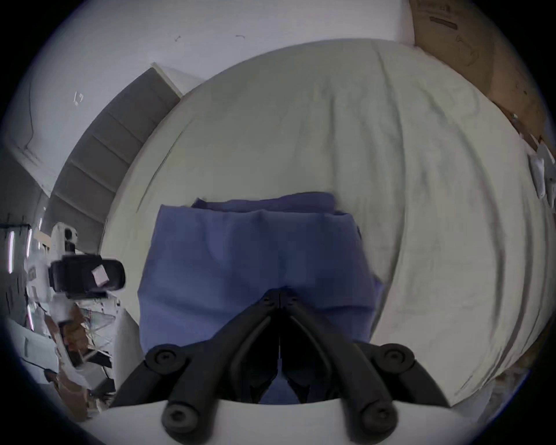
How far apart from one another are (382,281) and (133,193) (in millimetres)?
570

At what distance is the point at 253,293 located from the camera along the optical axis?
0.392 feet

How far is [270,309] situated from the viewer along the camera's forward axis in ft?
0.252

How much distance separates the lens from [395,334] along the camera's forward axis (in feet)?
0.261

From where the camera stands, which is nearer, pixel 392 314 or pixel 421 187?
pixel 392 314

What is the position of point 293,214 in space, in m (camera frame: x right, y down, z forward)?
(0.012, -0.007, 0.131)

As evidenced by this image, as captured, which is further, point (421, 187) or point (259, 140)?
point (259, 140)

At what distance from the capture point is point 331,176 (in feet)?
0.476

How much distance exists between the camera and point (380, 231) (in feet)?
0.368

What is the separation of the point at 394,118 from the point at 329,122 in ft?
0.283

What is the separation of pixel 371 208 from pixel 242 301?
5.07 inches

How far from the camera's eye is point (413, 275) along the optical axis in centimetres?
9.0

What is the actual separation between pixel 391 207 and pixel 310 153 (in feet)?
0.323

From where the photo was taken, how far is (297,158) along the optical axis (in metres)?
0.167

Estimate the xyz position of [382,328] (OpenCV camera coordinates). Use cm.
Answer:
(7.4, 7.5, 8.6)

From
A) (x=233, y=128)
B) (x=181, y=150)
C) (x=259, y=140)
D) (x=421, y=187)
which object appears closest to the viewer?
(x=421, y=187)

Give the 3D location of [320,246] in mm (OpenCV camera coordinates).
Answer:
(31, 17, 115)

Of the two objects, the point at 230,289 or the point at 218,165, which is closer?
the point at 230,289

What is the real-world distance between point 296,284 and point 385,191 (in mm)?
106

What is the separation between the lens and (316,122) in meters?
0.181

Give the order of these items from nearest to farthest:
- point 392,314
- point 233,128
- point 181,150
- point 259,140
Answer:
1. point 392,314
2. point 259,140
3. point 233,128
4. point 181,150

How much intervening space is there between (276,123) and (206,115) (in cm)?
25.5

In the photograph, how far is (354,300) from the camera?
0.316ft
